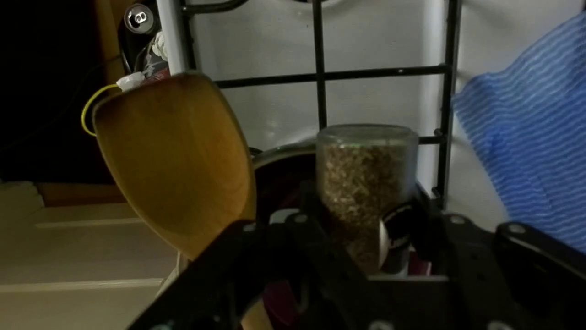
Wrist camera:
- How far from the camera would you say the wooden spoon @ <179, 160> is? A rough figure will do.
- 18 cm
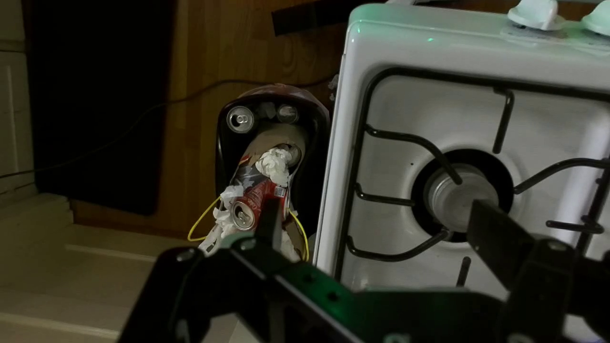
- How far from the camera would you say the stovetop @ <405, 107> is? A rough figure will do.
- 33 cm
